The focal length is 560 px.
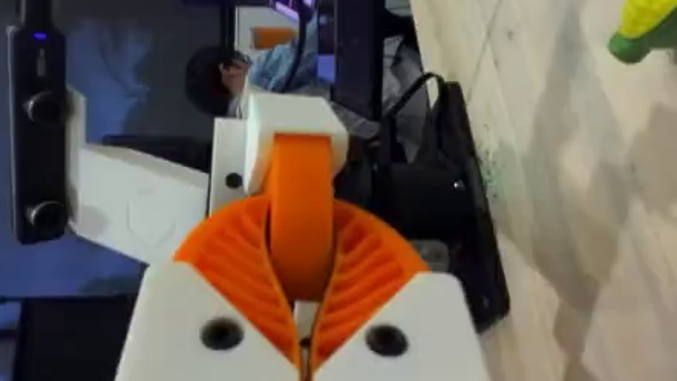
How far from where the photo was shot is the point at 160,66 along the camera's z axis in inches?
86.10

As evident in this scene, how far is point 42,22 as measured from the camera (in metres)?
0.261

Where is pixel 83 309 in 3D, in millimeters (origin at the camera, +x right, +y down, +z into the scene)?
(-720, 339, 1533)

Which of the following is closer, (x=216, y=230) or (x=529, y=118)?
(x=216, y=230)

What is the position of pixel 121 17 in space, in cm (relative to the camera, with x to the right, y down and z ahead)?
(-88.5, -70.8, 221.6)

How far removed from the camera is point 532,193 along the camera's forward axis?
0.360 meters

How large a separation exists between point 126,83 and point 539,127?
2.066m

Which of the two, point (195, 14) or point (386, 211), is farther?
point (195, 14)

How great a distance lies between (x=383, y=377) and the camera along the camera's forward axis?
0.116 m

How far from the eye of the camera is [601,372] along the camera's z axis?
0.963 feet

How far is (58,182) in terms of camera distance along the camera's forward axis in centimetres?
29.6

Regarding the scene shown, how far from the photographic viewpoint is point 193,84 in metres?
1.545

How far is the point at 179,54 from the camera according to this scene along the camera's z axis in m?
2.217

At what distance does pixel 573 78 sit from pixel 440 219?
0.469 feet

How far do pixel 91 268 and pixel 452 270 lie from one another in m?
1.791

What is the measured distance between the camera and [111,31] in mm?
2191

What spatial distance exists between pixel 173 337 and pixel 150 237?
180 mm

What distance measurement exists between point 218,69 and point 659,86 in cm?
139.9

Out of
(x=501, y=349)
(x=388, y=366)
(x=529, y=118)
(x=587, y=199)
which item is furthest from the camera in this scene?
(x=501, y=349)

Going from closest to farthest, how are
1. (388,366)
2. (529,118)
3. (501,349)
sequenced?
1. (388,366)
2. (529,118)
3. (501,349)

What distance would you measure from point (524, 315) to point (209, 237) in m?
0.270

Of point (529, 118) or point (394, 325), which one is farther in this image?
point (529, 118)

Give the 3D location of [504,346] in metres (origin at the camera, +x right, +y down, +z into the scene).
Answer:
(0.114, 0.108, 0.399)
